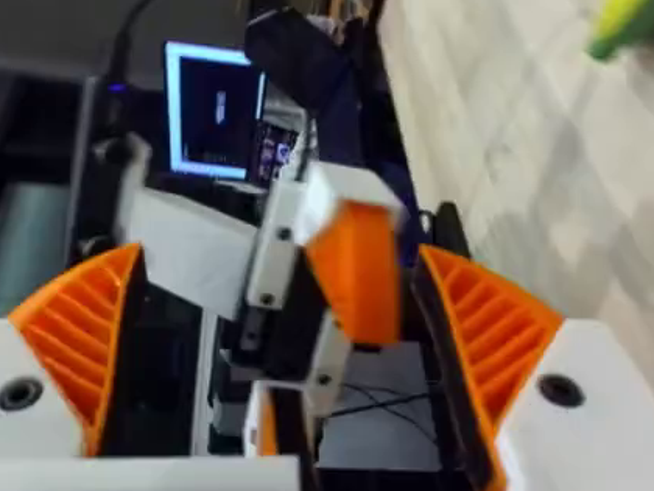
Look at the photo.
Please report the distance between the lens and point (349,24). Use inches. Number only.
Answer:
39.3
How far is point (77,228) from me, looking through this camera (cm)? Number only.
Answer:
34.3
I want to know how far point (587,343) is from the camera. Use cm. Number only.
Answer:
11.0
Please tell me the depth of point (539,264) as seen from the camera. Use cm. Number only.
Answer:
39.1
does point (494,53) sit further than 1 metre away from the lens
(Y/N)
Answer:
N.
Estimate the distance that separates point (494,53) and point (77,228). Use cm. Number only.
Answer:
35.9
